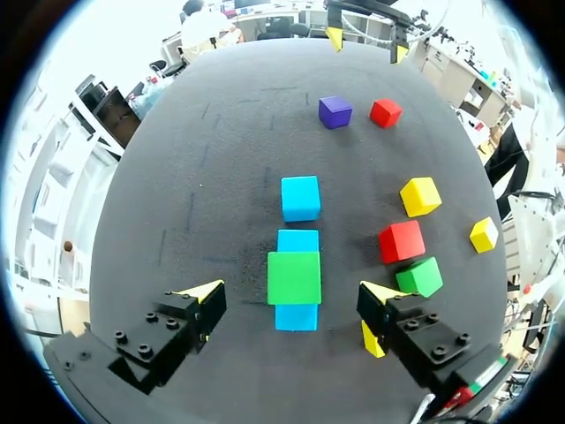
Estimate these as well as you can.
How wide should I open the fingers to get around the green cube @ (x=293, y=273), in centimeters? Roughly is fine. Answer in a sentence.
The real width of the green cube @ (x=293, y=273) is roughly 3 centimeters.
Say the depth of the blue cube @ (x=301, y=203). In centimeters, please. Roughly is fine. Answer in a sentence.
The z-distance from the camera to the blue cube @ (x=301, y=203) is 15 centimeters.
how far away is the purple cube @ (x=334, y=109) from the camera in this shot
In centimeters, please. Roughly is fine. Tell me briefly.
The purple cube @ (x=334, y=109) is at a depth of 19 centimeters.
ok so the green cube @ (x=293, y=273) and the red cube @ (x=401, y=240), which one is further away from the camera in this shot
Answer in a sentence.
Checking the green cube @ (x=293, y=273) against the red cube @ (x=401, y=240), the farther from the camera turns out to be the red cube.
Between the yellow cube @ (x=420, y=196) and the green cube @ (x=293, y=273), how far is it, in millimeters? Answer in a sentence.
The 3D distance between the green cube @ (x=293, y=273) and the yellow cube @ (x=420, y=196) comes to 141 millimeters.
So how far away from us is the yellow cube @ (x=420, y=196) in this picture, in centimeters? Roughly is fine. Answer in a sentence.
Seen from the camera, the yellow cube @ (x=420, y=196) lies at a depth of 15 centimeters.
